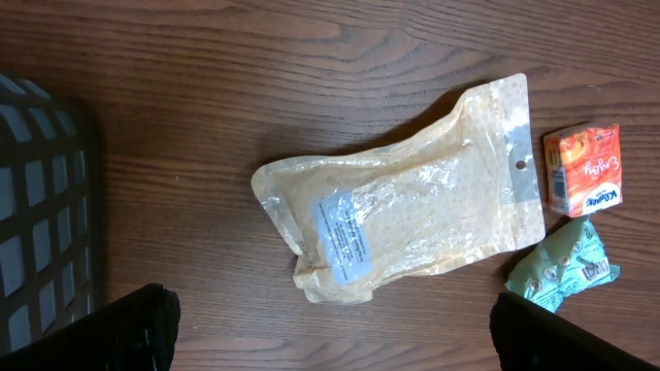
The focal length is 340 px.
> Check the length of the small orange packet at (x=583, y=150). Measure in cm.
7.8cm
